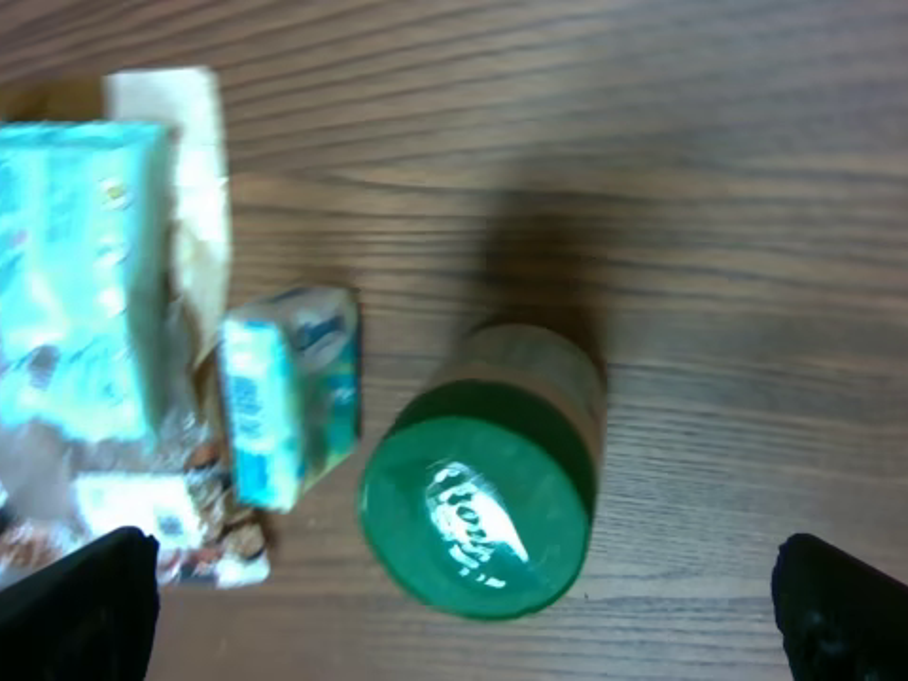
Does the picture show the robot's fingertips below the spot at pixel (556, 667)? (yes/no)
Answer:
No.
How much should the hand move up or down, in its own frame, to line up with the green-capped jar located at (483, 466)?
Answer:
Down by 0.025 meters.
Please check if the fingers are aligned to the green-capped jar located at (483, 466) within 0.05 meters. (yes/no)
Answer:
Yes.
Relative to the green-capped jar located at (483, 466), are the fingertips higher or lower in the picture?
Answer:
Lower.
